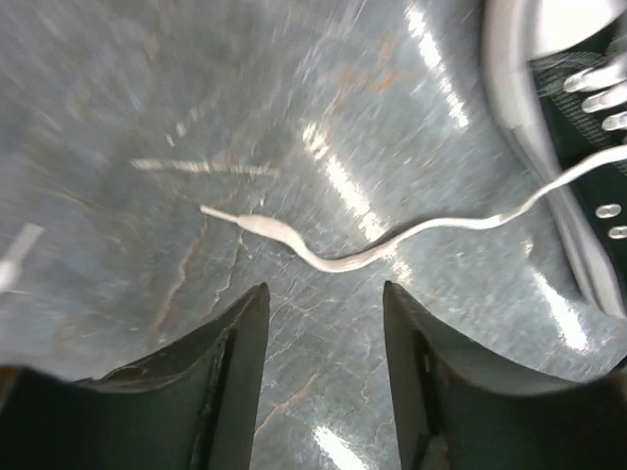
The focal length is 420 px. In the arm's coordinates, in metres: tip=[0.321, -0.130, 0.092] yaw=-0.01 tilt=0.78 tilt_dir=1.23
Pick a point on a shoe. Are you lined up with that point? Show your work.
Shoe: pixel (563, 89)
Where the gripper would land, going straight down: (282, 255)
Offset right in the picture ~ 0.144 m
Offset up in the picture ~ 0.085 m
Picture right, in the arm's axes = (cos(yaw), sin(yaw)) = (cos(-0.01), sin(-0.01)) = (1.000, -0.010)
Picture up, in the arm's axes = (-sin(yaw), cos(yaw)) = (0.010, 1.000)
Move = offset right * picture right + offset up * picture up = 0.144 * (1.000, -0.010) + 0.085 * (0.010, 1.000) = (0.145, 0.084) m
Target = tip + move = (0.321, -0.130) + (0.145, 0.084) = (0.466, -0.046) m
Length of the move = sqrt(0.145**2 + 0.084**2) = 0.168 m
Lined up (within 0.02 m)? 0.168 >= 0.02, so no
